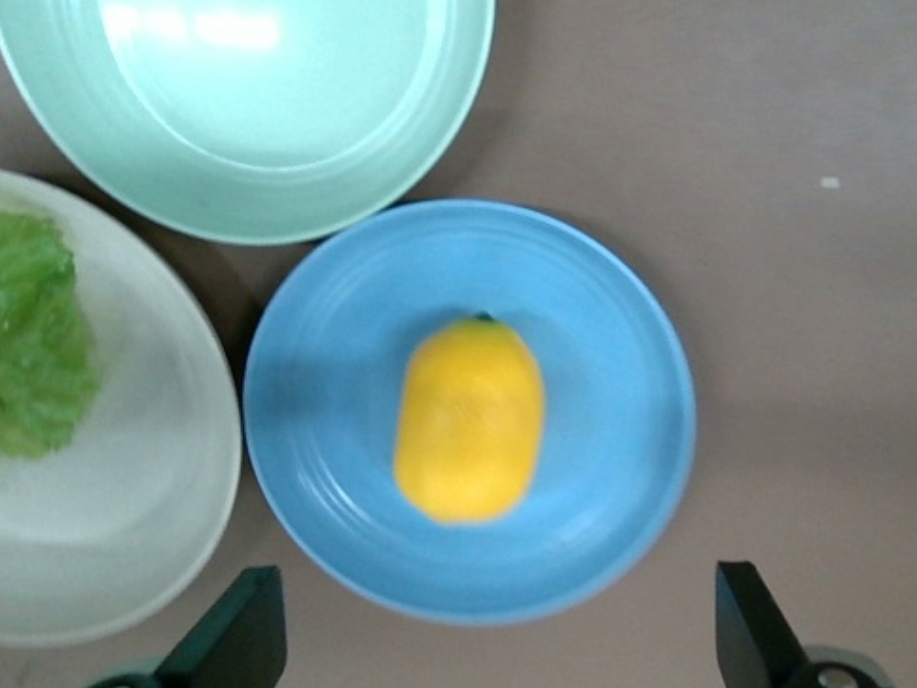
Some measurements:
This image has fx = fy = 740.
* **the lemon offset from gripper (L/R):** 1.8 cm left.
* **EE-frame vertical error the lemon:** 0.4 cm up.
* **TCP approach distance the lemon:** 11.8 cm.
